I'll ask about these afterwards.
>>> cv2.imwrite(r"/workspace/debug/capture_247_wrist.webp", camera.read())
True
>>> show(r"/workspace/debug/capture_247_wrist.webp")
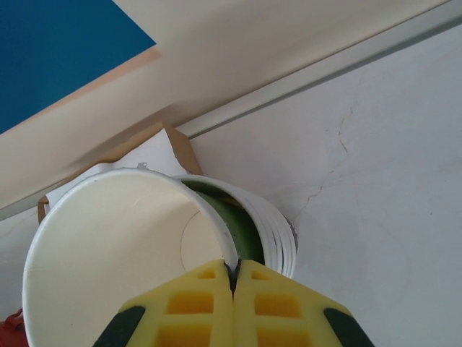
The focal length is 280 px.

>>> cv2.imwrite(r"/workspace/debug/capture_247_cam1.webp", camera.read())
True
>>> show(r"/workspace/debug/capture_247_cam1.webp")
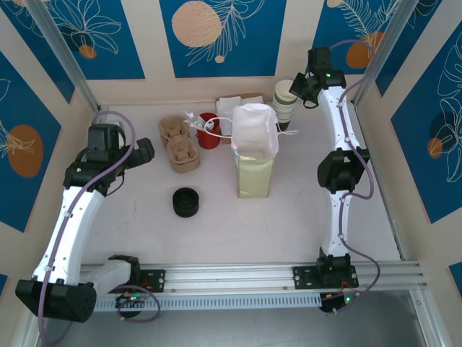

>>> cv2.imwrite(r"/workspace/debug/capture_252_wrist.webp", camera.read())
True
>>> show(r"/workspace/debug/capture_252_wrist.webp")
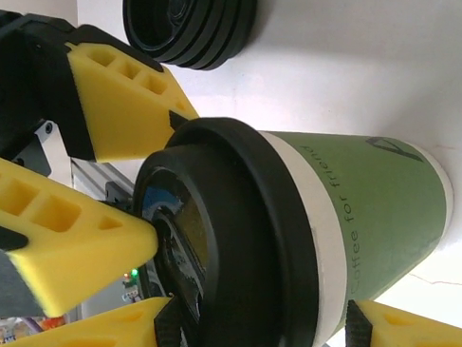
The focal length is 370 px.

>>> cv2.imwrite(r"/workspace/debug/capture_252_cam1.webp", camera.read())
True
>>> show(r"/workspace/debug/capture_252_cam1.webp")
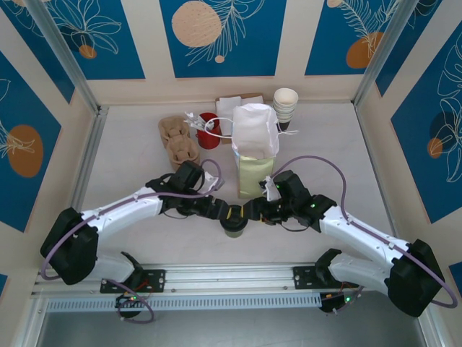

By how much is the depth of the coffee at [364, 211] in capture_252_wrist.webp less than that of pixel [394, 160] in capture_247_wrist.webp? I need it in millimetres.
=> 172 mm
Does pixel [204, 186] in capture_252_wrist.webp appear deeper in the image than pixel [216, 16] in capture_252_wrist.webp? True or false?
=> False
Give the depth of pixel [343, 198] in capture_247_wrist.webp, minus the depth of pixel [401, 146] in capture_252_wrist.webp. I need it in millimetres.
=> 137 mm
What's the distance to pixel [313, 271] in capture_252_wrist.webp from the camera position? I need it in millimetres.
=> About 88 mm
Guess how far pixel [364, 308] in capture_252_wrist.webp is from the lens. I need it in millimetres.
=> About 81 mm
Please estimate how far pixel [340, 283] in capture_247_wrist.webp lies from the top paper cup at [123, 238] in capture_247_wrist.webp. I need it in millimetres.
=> About 225 mm
